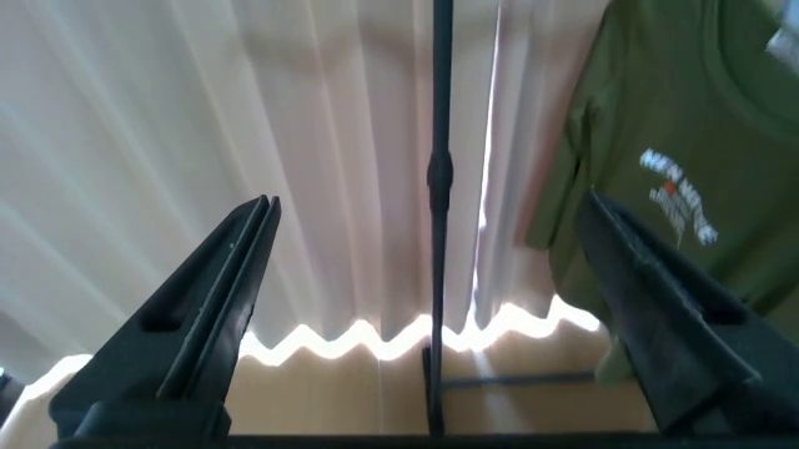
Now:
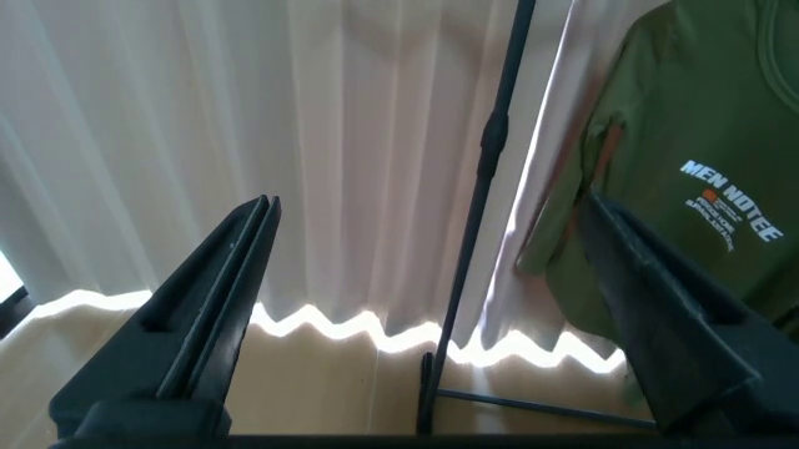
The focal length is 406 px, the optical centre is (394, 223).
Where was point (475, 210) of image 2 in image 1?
[437, 241]
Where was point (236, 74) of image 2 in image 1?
[156, 133]
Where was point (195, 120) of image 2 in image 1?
[127, 186]
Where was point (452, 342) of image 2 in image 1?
[447, 329]
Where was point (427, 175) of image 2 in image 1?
[386, 188]
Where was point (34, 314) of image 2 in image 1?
[25, 397]
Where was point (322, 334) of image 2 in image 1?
[320, 356]
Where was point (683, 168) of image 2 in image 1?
[643, 157]
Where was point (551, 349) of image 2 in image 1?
[545, 316]
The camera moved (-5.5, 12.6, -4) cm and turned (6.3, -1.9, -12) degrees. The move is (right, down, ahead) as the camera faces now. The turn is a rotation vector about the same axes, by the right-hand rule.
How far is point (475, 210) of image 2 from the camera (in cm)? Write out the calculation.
Same point in image 1: (437, 241)
Lens distortion: small
With the camera's turn undone = (437, 241) rotated by (-6.3, 1.9, 12) degrees = (442, 296)
Disparity in y = 296 - 210 = 86 px
Pixels from centre = 296 - 223 = 73 px
Depth = (focal length * move down - pixels from centre * move ahead) / disparity = (406 * 12.6 - 73 * (-4)) / 86 = (5115.6 - (-292)) / 86 = 5407.6 / 86 = 62.9 cm
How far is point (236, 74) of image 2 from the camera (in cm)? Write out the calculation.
Same point in image 1: (156, 133)
Lens distortion: small
With the camera's turn undone = (156, 133) rotated by (-6.3, 1.9, 12) degrees = (197, 136)
Disparity in y = 136 - 74 = 62 px
Pixels from centre = 136 - 223 = -87 px
Depth = (focal length * move down - pixels from centre * move ahead) / disparity = (406 * 12.6 - (-87) * (-4)) / 62 = (5115.6 - 348) / 62 = 4767.6 / 62 = 76.9 cm
